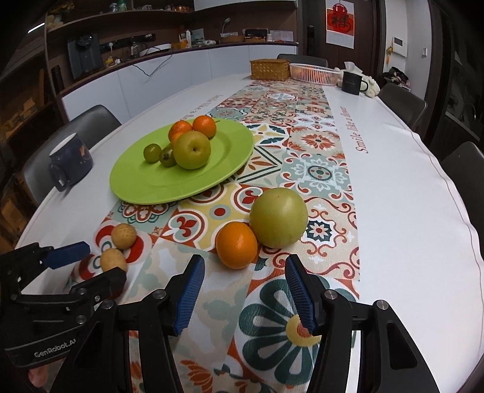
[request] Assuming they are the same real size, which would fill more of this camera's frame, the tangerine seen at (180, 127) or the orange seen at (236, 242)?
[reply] The orange
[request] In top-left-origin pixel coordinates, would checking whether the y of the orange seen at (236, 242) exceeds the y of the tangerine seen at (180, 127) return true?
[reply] Yes
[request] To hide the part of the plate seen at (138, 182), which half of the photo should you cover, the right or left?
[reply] Left
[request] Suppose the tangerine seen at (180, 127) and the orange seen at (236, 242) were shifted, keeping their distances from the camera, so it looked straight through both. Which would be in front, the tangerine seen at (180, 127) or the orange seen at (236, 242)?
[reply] The orange
